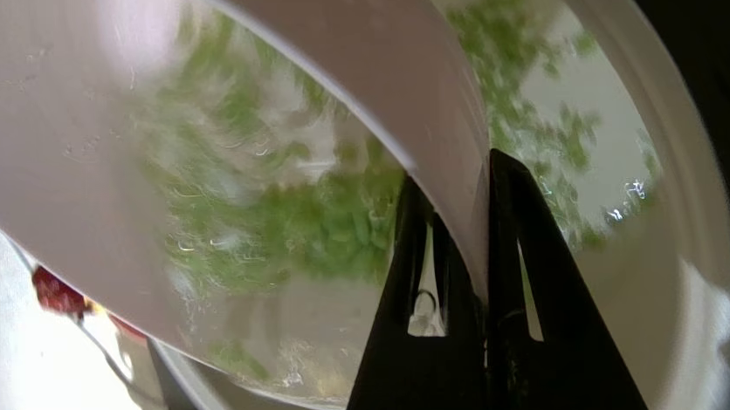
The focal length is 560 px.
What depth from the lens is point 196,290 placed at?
7.24 inches

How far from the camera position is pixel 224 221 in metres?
0.179

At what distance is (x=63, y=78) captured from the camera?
15.3cm

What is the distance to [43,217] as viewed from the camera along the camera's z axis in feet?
0.545

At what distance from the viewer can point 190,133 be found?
0.168 m

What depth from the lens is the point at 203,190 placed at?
0.579ft

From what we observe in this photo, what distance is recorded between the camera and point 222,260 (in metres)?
0.182

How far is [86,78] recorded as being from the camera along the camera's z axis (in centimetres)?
15.6

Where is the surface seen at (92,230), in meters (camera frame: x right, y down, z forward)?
(-0.080, 0.007, 0.174)

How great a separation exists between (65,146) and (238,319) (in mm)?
71

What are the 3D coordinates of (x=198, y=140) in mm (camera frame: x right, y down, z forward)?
(-48, -19, 169)

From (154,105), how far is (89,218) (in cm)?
3.9

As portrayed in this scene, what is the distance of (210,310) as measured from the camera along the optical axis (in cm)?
18.4

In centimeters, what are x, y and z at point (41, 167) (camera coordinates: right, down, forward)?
(-8.9, -1.0, 16.3)
